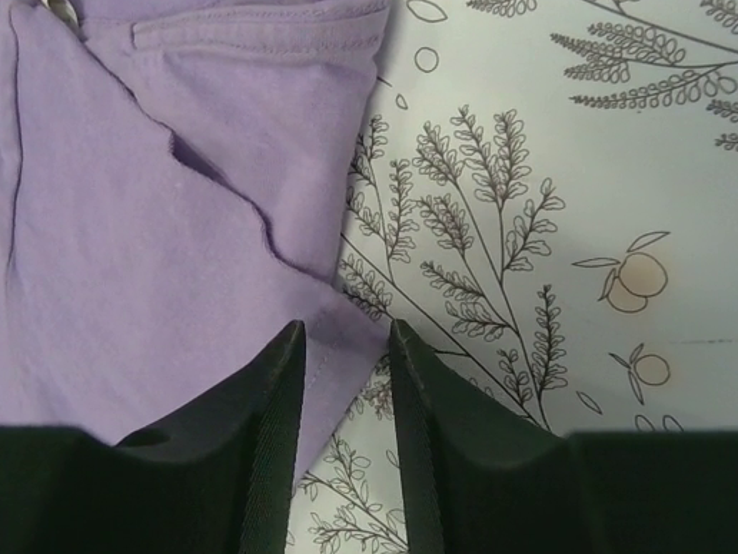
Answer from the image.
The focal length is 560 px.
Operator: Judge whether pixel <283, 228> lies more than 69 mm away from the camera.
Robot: yep
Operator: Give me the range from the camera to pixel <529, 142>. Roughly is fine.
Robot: 125 mm
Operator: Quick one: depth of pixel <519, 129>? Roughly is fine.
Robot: 125 mm
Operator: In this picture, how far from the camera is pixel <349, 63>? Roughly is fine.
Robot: 133 mm
